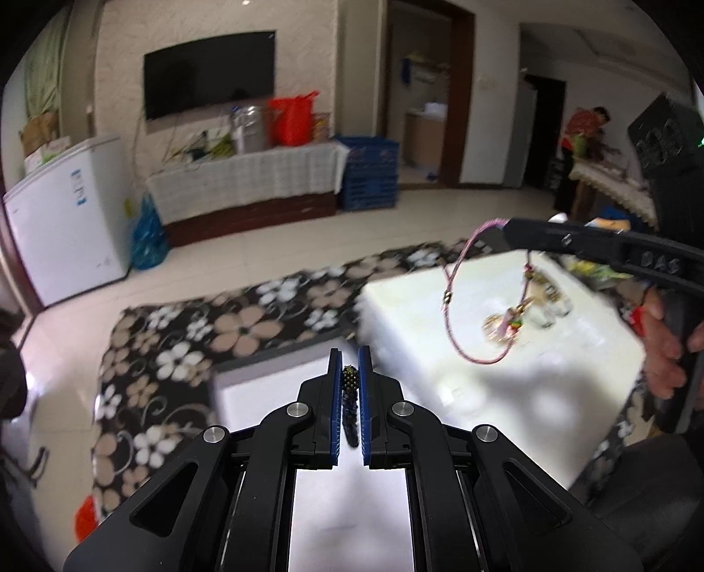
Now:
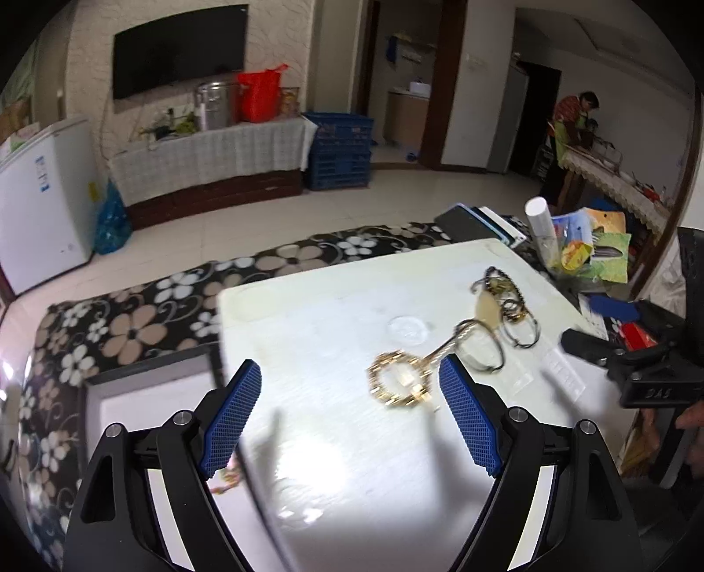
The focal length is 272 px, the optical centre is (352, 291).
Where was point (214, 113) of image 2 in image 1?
[251, 137]
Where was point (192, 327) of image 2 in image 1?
[306, 322]
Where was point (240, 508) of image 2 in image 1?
hidden
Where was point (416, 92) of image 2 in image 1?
[432, 113]
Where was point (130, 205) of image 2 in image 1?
[168, 224]
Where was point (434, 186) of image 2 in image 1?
[456, 205]
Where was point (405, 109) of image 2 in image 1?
[422, 130]
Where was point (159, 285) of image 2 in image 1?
[259, 290]
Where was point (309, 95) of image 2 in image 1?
[337, 120]
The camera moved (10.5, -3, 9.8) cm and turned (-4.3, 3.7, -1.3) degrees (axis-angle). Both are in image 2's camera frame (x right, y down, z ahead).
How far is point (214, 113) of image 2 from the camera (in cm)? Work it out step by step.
Match in image 1: (251, 137)
Lens distortion: too large to triangulate
Depth ≈ 109.0 cm
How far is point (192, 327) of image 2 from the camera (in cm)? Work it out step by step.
Match in image 1: (306, 322)
Lens distortion: too large to triangulate
Depth ≈ 29.1 cm
